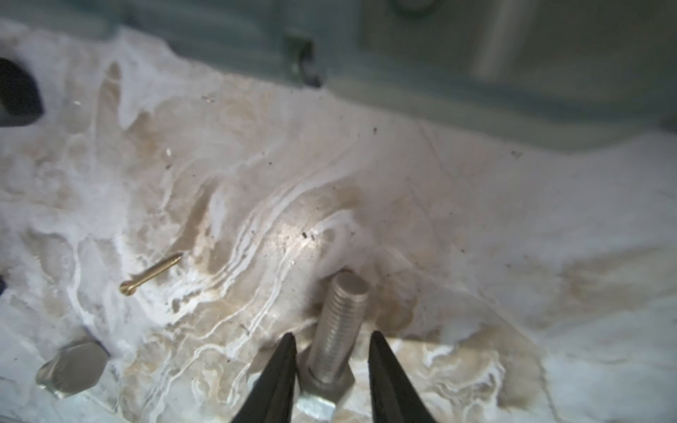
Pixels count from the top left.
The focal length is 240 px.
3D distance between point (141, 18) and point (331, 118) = 3 inches
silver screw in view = Yes
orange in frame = No
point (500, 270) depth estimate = 3 inches
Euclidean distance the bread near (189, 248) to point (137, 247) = Not in frame
